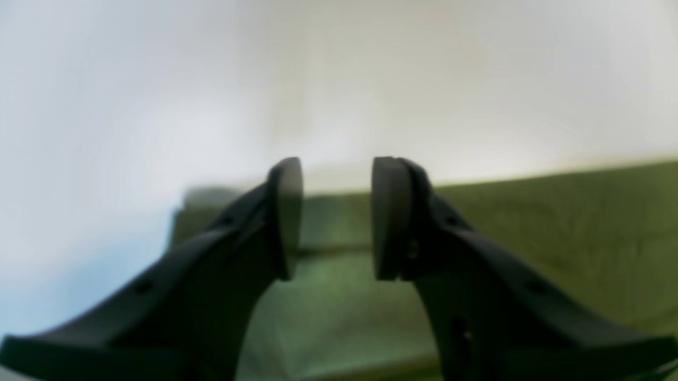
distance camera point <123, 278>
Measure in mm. 137mm, roughly.
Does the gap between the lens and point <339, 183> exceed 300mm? No.
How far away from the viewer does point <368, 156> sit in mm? It's 160mm away.
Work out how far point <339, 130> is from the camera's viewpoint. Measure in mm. It's roughly 160mm from the lens.
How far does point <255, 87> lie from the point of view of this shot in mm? It's roughly 156mm from the lens.
